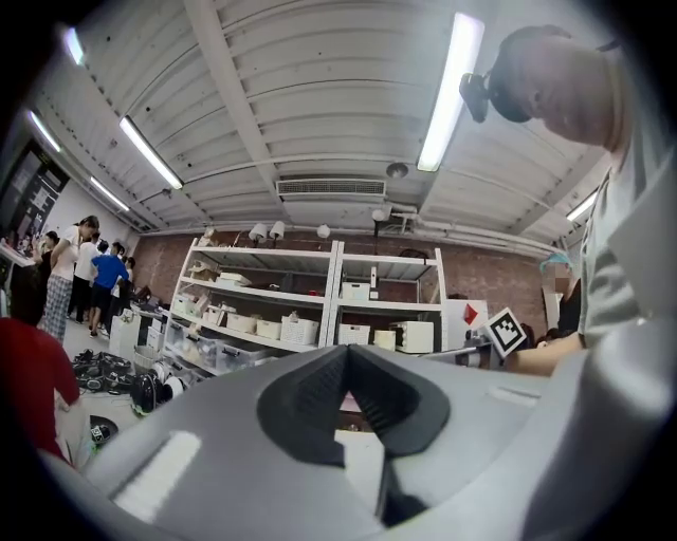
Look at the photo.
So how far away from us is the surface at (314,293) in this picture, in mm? 1525 mm
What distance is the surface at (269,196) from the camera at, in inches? 86.1 in
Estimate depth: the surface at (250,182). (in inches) 76.1 in
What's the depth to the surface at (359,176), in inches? 70.4 in
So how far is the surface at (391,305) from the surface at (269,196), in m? 2.274 m
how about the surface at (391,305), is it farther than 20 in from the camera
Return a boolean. True
